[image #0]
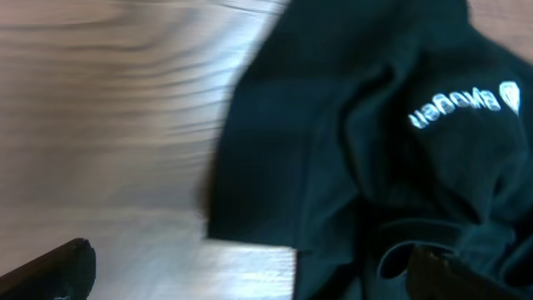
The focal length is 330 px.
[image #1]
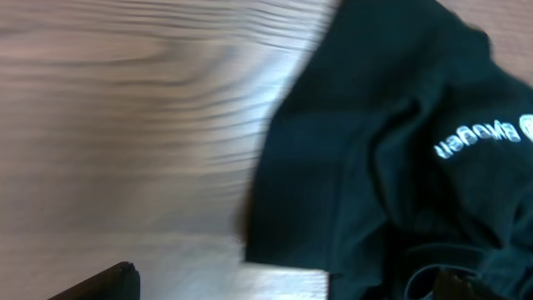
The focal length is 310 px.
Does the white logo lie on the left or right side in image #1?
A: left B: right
B
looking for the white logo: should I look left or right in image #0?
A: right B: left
A
